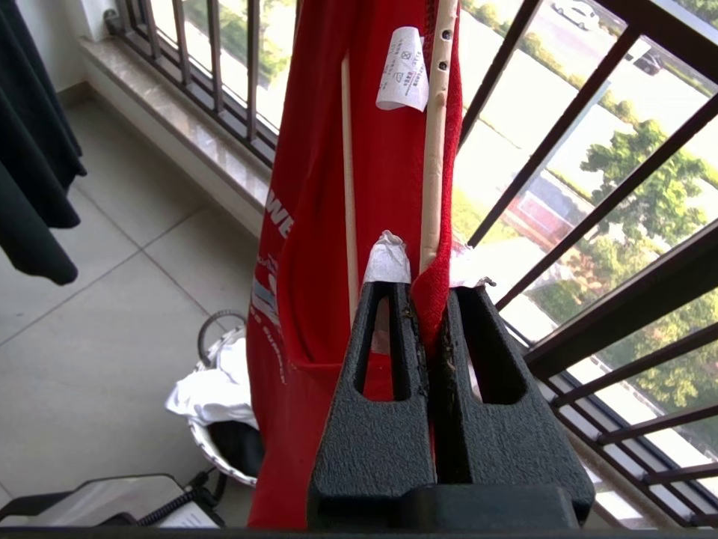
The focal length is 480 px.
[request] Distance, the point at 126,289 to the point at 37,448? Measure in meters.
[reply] 0.442
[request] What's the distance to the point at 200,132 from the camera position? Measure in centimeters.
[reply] 136.1
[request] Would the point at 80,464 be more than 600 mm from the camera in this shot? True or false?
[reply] true
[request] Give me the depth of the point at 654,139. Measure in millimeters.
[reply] 678
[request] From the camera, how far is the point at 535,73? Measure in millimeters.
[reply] 761
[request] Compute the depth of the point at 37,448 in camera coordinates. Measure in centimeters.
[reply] 116.0
